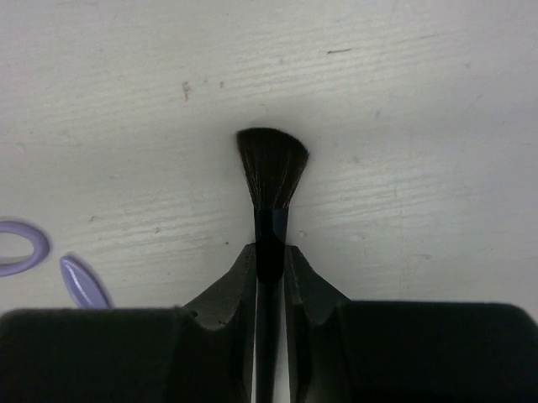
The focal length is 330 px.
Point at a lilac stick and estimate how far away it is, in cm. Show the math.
Position in the image: (84, 281)
Endpoints: (68, 292), (94, 277)
Size in the image = √((94 − 68)² + (292 − 277)²) = 30 px
True size ≈ 1.5 cm
Depth = focal length × true size ÷ size in the image = 330 × 1.5 ÷ 30 = 16.5 cm
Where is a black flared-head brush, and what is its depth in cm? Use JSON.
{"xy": [271, 168], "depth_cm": 13.3}
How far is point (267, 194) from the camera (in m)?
0.135
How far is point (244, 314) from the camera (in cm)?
8.3
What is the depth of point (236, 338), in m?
0.066
